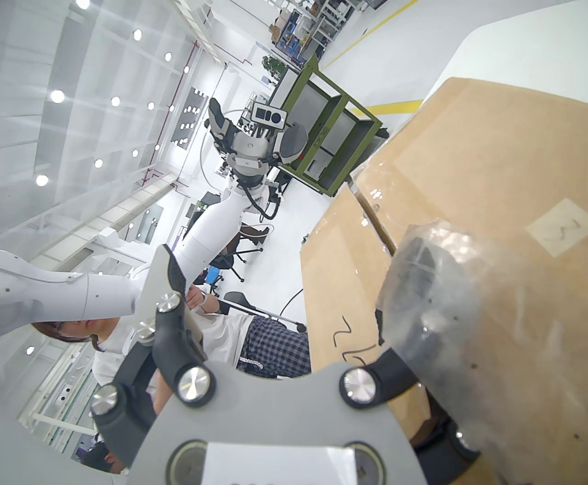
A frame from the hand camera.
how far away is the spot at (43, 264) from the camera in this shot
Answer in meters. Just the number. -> 3.69
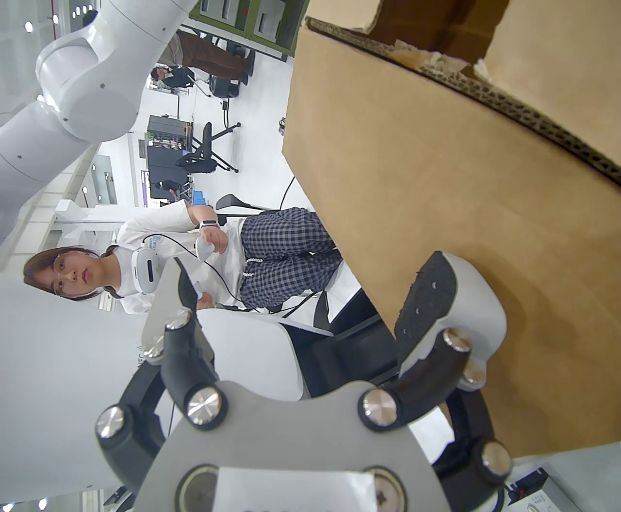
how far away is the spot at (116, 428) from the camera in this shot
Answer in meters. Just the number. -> 0.06
